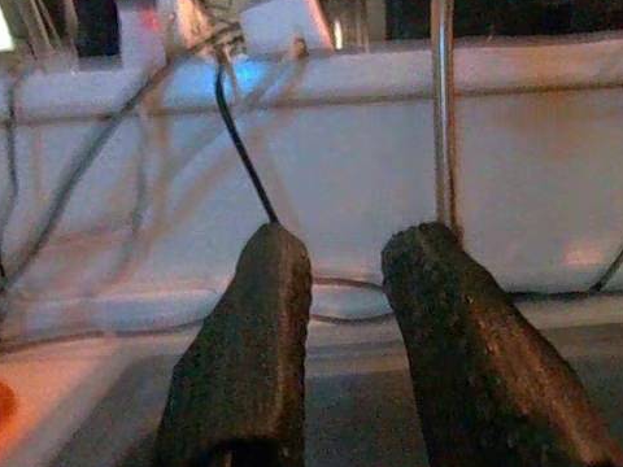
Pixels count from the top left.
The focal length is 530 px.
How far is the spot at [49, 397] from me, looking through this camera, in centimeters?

37.6 cm

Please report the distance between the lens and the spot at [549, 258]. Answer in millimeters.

487 mm

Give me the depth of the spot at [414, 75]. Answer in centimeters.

42.8 cm

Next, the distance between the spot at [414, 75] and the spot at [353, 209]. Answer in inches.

5.0 in

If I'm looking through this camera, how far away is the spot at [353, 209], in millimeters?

464 mm

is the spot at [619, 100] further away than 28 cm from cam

yes

